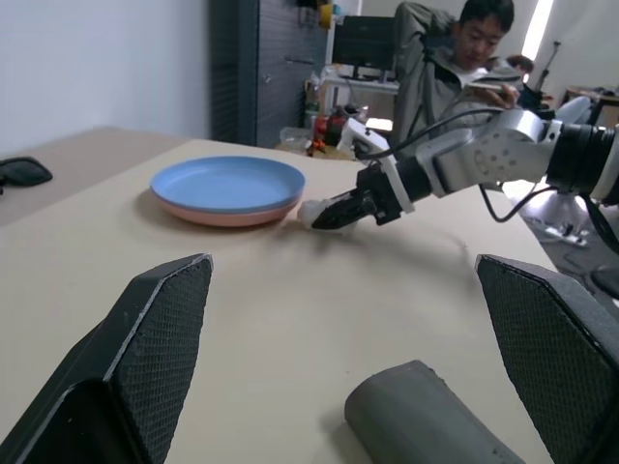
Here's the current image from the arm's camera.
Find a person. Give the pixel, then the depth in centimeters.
x=454, y=62, 124.1 centimetres
